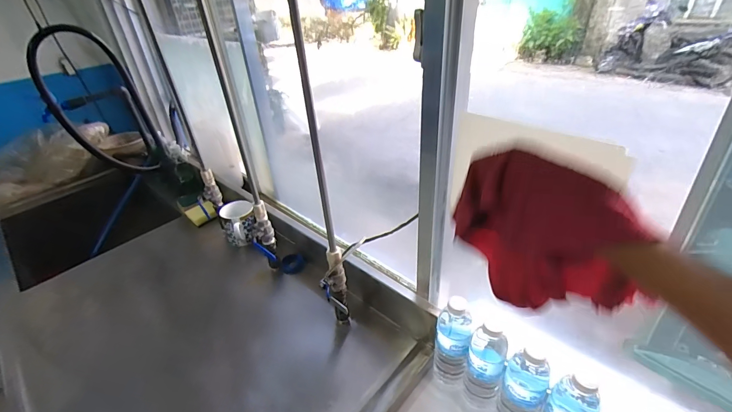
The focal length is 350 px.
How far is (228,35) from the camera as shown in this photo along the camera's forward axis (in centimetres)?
85.6

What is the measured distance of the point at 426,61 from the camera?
449mm

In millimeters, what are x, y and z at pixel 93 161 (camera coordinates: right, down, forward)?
(-1001, -162, 1270)

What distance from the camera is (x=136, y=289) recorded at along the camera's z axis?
888 mm

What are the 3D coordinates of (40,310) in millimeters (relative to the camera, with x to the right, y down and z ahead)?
(-756, 243, 802)

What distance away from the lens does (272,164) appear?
41.35 inches

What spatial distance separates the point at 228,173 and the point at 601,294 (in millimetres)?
1050

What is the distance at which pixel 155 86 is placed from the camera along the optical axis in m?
1.430

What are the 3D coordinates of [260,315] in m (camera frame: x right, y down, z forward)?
(-0.244, 0.253, 0.797)

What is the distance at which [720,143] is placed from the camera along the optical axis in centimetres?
29.9

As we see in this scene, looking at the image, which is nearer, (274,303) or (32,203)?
(274,303)

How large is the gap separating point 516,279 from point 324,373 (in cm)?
42.8

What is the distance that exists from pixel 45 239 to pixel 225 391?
39.20 inches

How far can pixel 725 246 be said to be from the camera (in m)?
0.326

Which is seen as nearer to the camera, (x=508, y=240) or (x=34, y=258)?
(x=508, y=240)

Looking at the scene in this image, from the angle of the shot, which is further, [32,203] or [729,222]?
[32,203]

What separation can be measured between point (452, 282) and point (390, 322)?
0.505ft

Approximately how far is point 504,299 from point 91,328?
2.874 feet

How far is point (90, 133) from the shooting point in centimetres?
127.8

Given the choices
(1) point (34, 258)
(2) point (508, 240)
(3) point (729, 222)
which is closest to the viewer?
(3) point (729, 222)

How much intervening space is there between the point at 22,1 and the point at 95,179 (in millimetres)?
585

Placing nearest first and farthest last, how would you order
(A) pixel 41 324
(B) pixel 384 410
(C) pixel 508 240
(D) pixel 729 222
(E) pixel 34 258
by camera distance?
(D) pixel 729 222
(C) pixel 508 240
(B) pixel 384 410
(A) pixel 41 324
(E) pixel 34 258

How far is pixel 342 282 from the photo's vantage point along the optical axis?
2.188 feet
